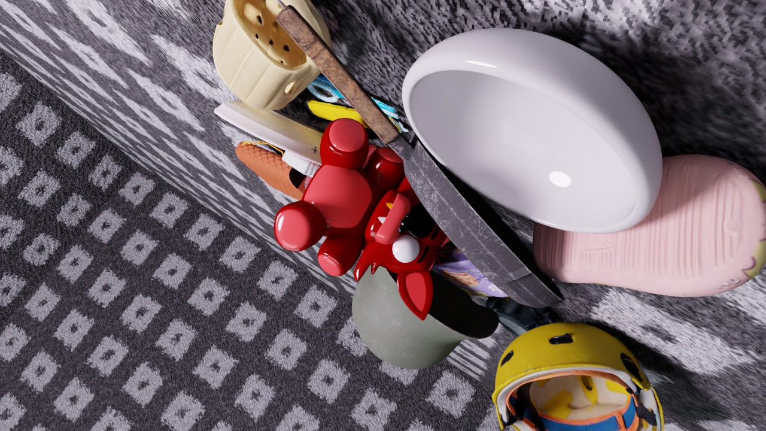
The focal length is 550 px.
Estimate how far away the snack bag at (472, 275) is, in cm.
73.5
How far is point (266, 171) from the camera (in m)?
0.899
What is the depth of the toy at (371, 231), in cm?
60.7
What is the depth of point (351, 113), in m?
0.613
